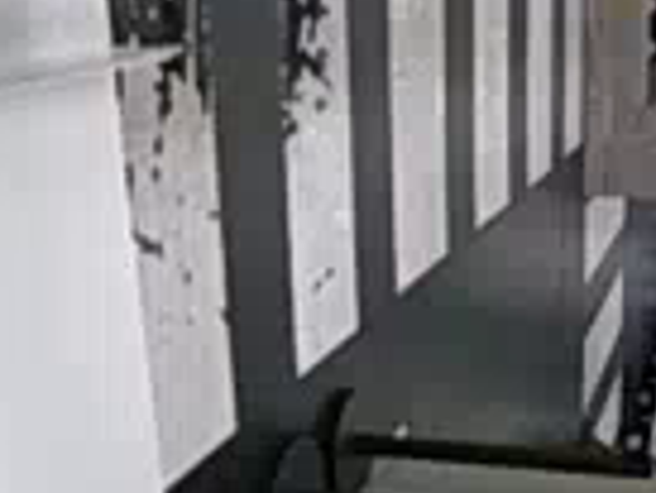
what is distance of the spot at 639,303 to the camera 10061 millimeters
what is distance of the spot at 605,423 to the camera 8127 millimeters
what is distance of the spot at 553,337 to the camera 5910 millimeters
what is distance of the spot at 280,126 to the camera 2579 millimeters
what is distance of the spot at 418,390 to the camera 3675 millimeters
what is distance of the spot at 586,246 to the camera 6800 millimeters
